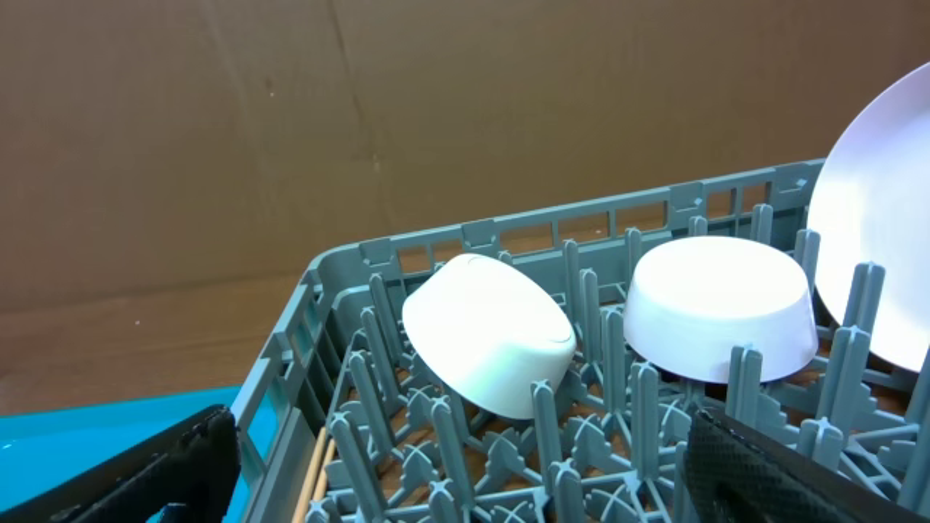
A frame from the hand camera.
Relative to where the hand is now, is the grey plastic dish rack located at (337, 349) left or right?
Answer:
That's left.
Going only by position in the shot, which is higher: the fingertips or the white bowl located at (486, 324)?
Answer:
The white bowl located at (486, 324) is higher in the shot.
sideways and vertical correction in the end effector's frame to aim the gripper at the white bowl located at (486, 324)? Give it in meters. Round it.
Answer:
The gripper should go 0.01 meters right and 0.07 meters down.
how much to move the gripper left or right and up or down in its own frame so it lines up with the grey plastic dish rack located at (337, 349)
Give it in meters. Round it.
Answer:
You'd move 0.11 meters left and 0.18 meters down.
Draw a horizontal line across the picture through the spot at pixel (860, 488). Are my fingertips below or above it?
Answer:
The fingertips appear above the spot at pixel (860, 488) in the picture.
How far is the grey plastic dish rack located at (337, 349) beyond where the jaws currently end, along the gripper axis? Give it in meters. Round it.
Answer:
Approx. 0.28 meters.
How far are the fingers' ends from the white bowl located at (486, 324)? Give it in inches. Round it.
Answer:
Something like 7 inches.
